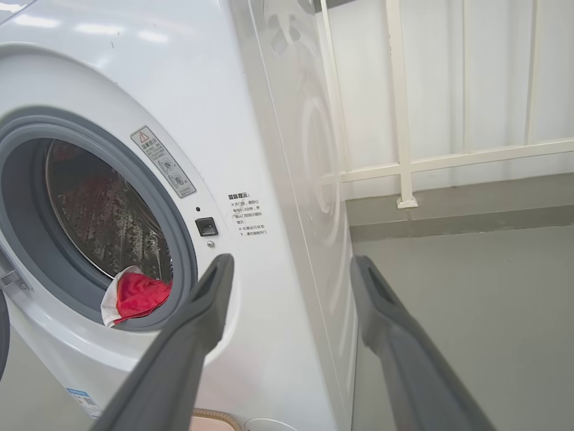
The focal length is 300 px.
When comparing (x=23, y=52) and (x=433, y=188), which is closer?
(x=23, y=52)

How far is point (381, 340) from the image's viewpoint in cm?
7.7

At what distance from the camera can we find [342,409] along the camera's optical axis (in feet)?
1.449

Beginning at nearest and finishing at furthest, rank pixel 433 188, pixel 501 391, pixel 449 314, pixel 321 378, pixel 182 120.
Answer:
pixel 182 120 → pixel 321 378 → pixel 501 391 → pixel 449 314 → pixel 433 188

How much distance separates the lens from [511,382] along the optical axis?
1.696 feet

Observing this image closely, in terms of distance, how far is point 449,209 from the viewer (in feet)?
3.154

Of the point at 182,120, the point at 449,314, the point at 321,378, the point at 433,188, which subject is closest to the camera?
the point at 182,120

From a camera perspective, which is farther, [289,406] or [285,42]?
[289,406]

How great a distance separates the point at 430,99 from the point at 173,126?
2.855 ft

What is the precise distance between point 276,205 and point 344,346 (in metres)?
0.351

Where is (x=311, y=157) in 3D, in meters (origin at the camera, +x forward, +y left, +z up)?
(0.395, -0.033, 0.078)

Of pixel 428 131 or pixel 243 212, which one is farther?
pixel 428 131

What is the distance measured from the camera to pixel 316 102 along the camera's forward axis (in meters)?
0.454

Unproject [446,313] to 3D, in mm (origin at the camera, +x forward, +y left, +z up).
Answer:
(694, -379, -232)

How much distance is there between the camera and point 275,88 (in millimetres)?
276

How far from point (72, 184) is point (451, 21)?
3.289ft

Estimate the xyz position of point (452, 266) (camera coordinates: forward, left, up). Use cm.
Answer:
(83.0, -47.0, -14.5)

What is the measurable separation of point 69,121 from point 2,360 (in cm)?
41.3

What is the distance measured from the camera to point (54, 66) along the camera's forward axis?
0.898 feet

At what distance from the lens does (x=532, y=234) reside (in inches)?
33.93

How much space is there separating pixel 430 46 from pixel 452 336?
76.8 cm

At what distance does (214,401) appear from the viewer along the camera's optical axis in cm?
44.5

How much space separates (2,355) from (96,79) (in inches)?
18.53
